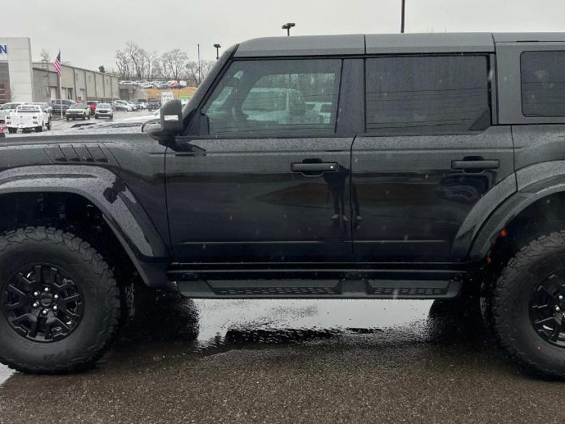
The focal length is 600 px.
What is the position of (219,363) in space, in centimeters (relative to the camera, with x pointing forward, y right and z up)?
(377, -38, -93)

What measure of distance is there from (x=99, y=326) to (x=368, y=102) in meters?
2.02

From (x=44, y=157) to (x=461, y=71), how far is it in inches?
97.8

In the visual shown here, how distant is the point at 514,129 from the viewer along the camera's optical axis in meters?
3.36

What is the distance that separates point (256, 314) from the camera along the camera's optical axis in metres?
4.68

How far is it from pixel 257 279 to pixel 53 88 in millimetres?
79871

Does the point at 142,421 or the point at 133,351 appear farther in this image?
the point at 133,351

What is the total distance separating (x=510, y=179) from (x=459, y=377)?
119cm

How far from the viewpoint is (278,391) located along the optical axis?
3.37 m

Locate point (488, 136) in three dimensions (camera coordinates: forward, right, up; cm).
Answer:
(335, 117, 43)

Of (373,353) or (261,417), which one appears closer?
(261,417)

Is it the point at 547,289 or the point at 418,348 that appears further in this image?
the point at 418,348

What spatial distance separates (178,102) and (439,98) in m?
1.49

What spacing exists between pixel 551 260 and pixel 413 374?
1.03 meters

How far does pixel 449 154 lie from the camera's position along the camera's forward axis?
3.33m

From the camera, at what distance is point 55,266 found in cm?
352

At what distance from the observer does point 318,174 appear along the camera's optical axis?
11.1 feet

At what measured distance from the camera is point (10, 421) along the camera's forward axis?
314 centimetres

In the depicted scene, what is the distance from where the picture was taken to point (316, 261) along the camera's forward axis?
358 centimetres

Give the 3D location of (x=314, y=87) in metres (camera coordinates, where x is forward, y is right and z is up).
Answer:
(3.53, 0.19, 0.74)

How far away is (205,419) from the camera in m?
3.09
